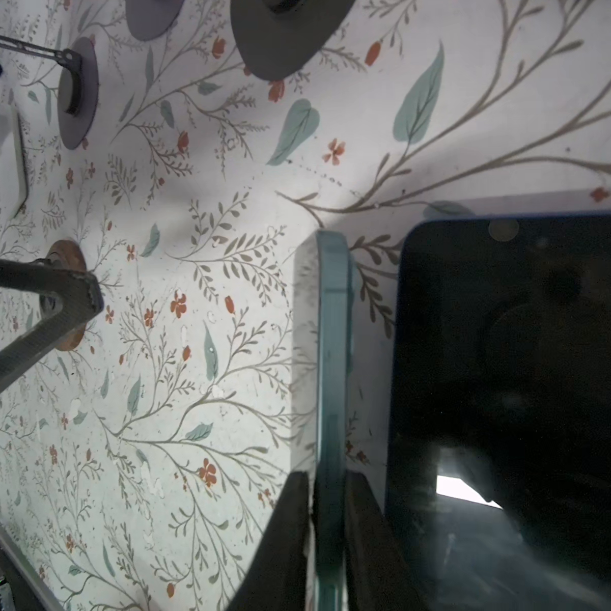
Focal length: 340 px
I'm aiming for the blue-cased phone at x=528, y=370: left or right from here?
right
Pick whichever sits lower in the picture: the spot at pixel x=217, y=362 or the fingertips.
the fingertips
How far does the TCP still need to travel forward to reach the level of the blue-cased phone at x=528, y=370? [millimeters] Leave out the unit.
20
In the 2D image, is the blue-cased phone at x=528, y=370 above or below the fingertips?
above
